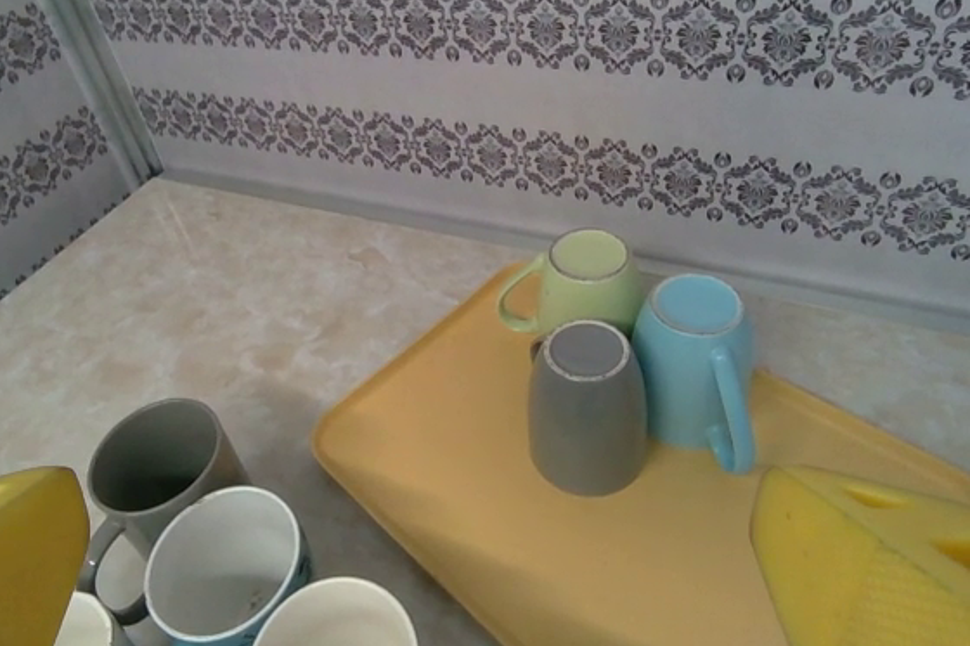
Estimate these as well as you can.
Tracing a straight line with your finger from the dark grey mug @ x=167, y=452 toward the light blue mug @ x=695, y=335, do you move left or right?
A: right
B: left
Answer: A
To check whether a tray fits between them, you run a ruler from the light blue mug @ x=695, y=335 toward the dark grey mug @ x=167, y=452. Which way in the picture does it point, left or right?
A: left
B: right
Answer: A
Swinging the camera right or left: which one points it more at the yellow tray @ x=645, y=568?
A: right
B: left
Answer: A
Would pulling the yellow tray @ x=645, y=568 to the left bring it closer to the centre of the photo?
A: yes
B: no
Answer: A
